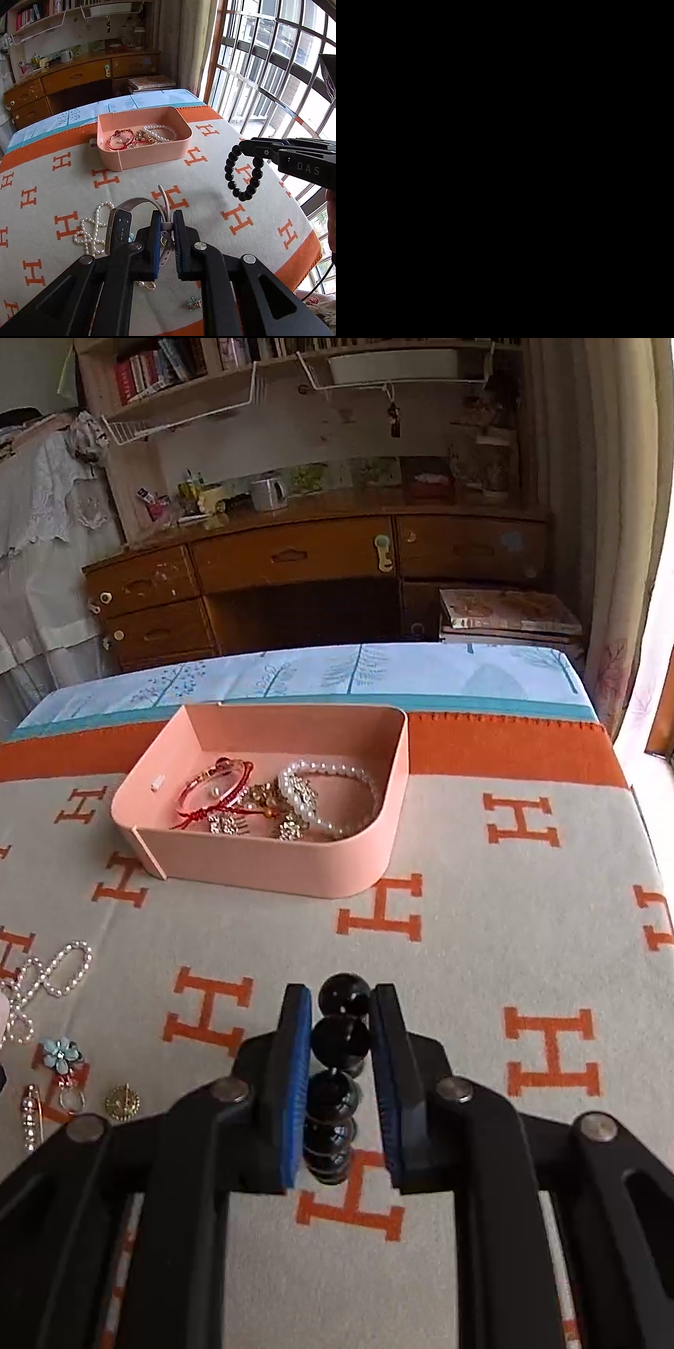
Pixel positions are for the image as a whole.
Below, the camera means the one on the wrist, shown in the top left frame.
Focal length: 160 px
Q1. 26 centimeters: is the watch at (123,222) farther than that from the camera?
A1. No

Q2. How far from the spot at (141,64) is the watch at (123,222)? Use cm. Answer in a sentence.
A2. As the crow flies, the watch at (123,222) to the spot at (141,64) is 112.3 centimeters.

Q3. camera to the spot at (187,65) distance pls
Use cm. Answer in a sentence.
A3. From the viewpoint of this photo, the spot at (187,65) is 68.6 centimeters away.

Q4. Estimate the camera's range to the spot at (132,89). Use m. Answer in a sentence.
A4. Seen from the camera, the spot at (132,89) lies at a depth of 0.831 meters.

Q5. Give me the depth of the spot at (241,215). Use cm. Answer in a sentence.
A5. The spot at (241,215) lies at roughly 23.9 centimeters from the camera.

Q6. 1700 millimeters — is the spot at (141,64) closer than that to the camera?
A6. Yes

